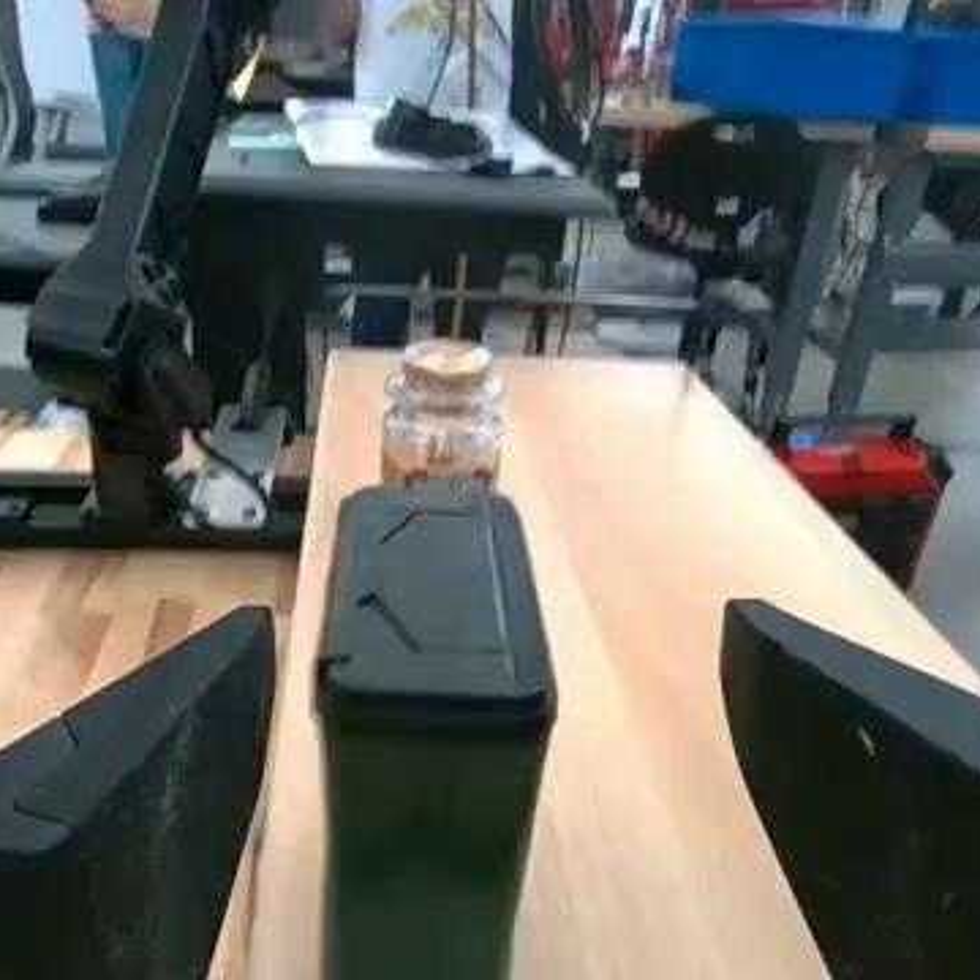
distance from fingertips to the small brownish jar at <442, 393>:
183mm
